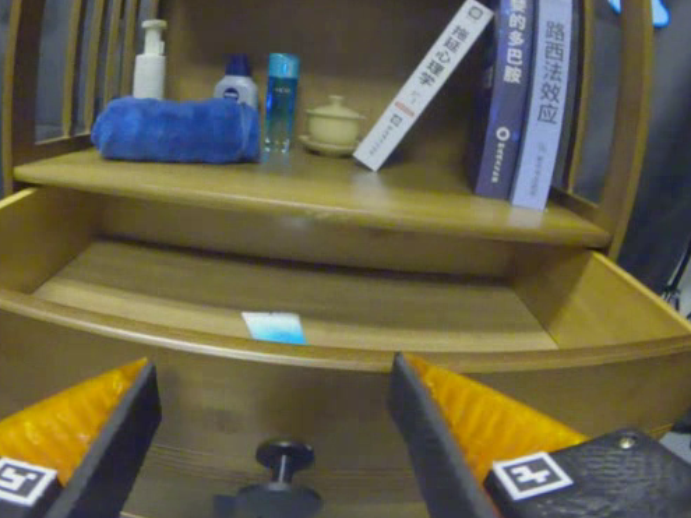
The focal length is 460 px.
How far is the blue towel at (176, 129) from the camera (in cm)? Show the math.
True size: about 16.7 cm
Edges: (92, 128), (258, 131)
Size in pixels = sqrt((258 - 92)^2 + (131 - 128)^2) = 166 px
Depth = focal length * true size / size in pixels = 460 * 16.7 / 166 = 46.3 cm
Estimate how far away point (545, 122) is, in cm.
36.8
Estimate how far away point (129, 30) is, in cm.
55.0
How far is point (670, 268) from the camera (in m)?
0.74
